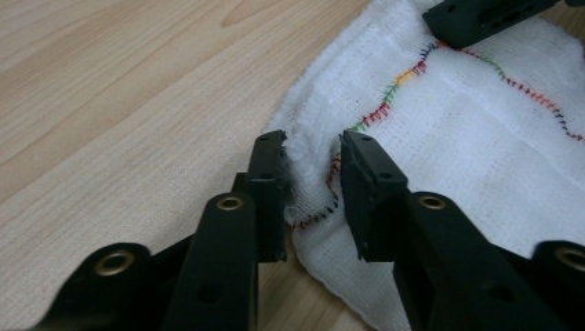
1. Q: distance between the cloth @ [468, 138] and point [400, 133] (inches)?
1.0 inches
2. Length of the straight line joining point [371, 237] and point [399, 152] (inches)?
1.6 inches
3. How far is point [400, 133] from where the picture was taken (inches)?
4.2 inches
